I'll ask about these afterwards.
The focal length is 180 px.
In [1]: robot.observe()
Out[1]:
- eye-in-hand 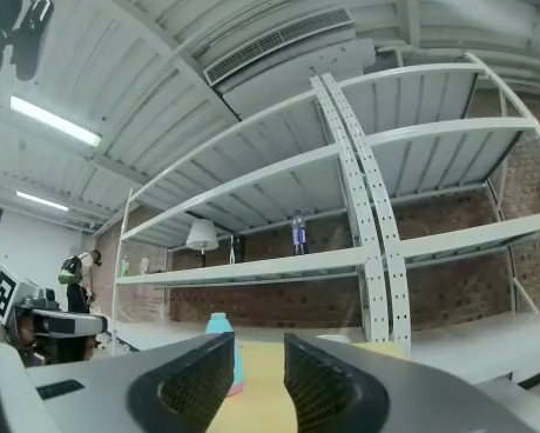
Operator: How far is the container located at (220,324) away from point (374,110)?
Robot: 128.5 cm
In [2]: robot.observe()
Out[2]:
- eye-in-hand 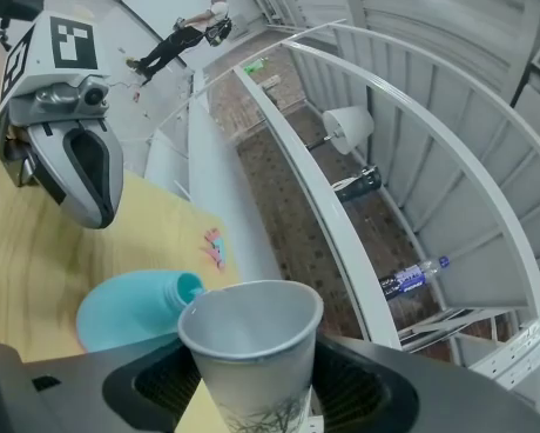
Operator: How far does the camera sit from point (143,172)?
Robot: 120.1 cm
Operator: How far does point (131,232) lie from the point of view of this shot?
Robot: 21.3 cm
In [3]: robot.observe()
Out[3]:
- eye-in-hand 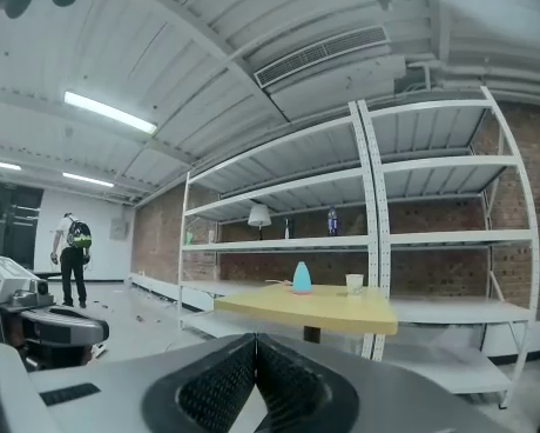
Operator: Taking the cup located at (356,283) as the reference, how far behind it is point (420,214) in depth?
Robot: 68.7 cm
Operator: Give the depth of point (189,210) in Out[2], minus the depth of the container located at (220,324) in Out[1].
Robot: 10.3 cm
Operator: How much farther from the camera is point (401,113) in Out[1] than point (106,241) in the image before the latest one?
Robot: 75.6 cm
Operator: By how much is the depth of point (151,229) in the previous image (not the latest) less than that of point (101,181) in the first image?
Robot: 227.9 cm
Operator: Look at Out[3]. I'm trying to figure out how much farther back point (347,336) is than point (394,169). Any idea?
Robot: 42.8 cm
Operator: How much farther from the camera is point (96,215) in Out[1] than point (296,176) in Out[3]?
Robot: 117.7 cm
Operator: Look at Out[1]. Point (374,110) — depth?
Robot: 94.3 cm
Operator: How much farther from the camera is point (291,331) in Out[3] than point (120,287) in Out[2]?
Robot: 142.1 cm
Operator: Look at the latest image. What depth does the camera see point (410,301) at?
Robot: 97.5 cm
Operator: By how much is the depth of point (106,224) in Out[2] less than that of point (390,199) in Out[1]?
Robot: 92.9 cm
